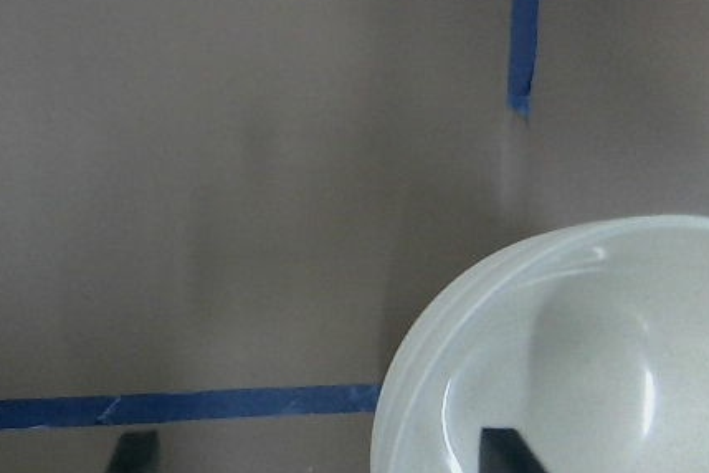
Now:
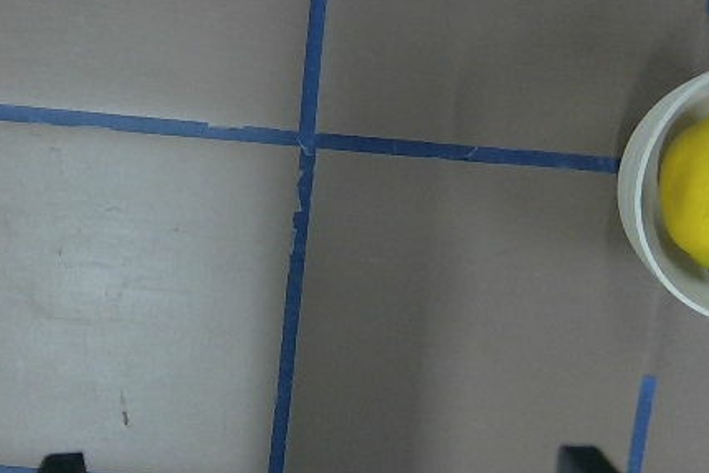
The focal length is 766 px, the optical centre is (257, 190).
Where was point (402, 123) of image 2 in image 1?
out of view
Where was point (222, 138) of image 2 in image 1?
out of view
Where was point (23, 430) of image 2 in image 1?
out of view
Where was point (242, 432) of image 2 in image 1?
out of view
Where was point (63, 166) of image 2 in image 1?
out of view
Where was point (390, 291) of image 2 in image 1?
out of view
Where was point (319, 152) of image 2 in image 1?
out of view
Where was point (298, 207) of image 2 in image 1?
out of view
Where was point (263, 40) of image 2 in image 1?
out of view
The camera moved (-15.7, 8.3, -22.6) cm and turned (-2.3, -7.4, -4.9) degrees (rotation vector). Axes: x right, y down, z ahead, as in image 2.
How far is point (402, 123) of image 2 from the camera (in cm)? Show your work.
In image 1: out of view, so can't triangulate
Depth ≈ 48.2 cm
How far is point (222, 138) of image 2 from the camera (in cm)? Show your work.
In image 1: out of view, so can't triangulate
Depth ≈ 48.2 cm
